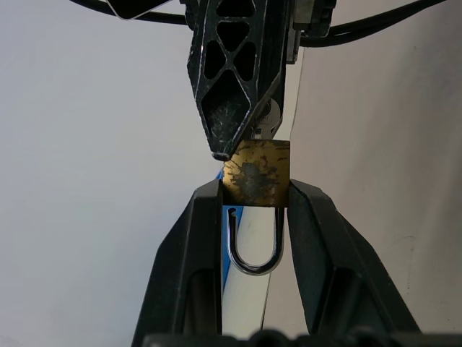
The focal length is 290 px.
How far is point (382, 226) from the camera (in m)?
0.18
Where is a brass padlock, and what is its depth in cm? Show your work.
Pixel: (255, 172)
Endpoints: (223, 171), (290, 174)
Size in the image = √((290 − 223)² + (174 − 171)²) = 67 px
Real size ≈ 2.4 cm
Depth = focal length × real size ÷ size in the image = 290 × 2.4 ÷ 67 = 10.4 cm
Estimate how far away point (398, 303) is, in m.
0.06
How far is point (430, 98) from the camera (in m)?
0.18
